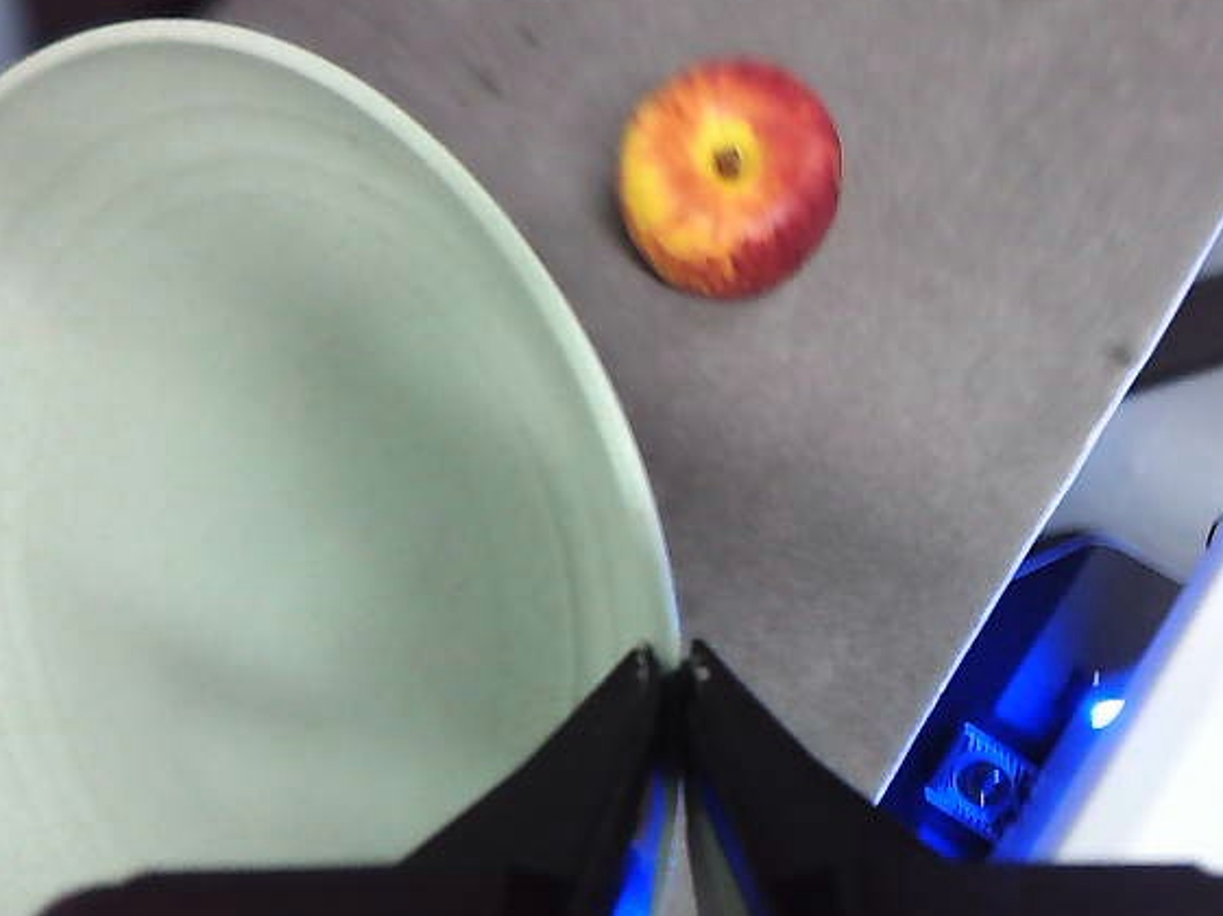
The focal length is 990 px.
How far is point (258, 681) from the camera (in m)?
0.194
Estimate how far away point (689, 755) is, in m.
0.109
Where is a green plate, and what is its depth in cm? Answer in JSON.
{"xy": [312, 539], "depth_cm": 18.4}
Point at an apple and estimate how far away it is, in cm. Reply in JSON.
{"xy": [729, 151], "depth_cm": 31.2}
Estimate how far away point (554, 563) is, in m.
0.157
